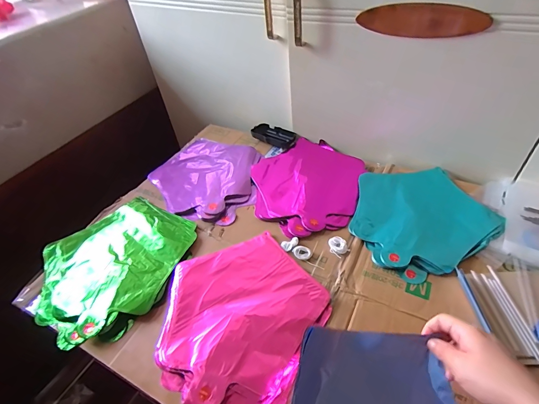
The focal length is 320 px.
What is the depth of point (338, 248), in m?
0.528
